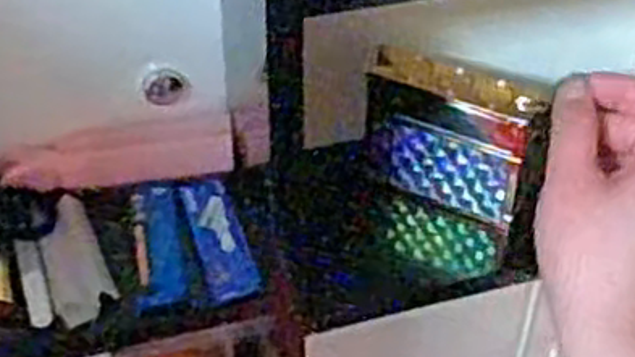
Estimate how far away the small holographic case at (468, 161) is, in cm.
54.2
